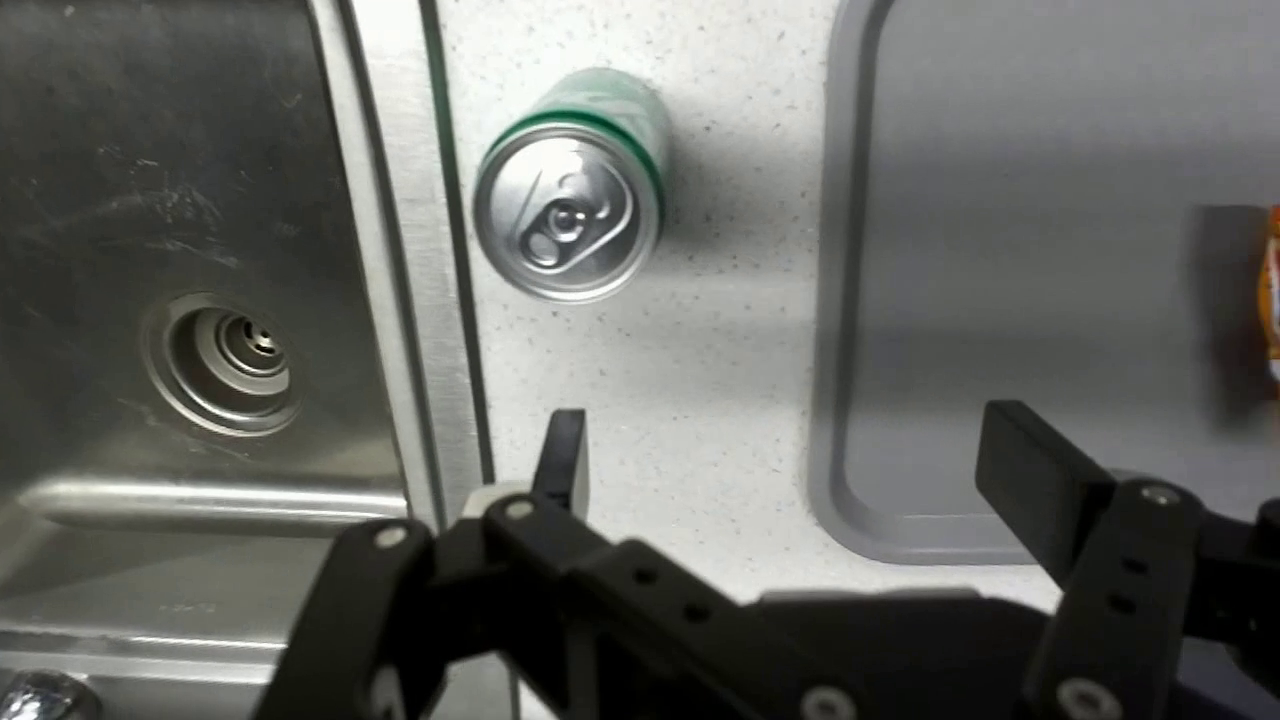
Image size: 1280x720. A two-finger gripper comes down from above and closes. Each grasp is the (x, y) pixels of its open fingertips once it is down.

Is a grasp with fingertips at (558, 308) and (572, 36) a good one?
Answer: Yes

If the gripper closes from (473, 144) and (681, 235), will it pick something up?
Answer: Yes

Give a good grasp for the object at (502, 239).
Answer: [[470, 125], [683, 246]]

